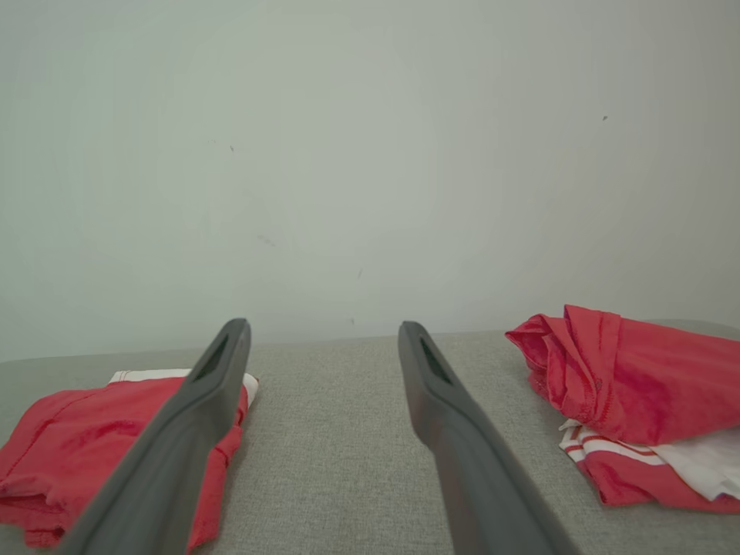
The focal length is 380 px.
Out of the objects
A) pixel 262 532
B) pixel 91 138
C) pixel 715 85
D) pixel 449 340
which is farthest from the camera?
pixel 91 138

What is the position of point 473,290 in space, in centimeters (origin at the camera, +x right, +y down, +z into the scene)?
(16.3, 2.1, 62.8)

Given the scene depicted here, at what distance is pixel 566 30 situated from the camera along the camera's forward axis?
0.47 meters

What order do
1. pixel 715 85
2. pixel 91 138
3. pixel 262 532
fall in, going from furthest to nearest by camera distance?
1. pixel 91 138
2. pixel 715 85
3. pixel 262 532

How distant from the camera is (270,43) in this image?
1.664 ft

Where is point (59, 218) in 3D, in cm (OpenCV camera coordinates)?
(-56.6, -10.8, 62.7)

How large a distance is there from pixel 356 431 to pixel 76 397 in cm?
22.0

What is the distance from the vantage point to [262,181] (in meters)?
0.58

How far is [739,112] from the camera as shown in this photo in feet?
1.60

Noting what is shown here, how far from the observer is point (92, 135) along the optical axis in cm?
56.9

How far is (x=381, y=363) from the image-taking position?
1.208 feet

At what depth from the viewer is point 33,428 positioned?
0.773 ft

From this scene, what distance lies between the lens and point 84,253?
650mm

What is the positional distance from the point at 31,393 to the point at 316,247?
0.42 metres

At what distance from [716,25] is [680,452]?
0.50 metres

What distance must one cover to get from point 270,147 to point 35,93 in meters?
0.41

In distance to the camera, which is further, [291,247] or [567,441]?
[291,247]

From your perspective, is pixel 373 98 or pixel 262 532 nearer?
pixel 262 532

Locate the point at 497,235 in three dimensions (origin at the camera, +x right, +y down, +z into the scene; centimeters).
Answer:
(18.8, -6.3, 58.9)

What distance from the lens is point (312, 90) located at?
526 mm

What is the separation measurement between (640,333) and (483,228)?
0.30 m

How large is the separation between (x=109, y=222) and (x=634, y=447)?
0.76 metres

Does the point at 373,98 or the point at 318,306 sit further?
the point at 318,306
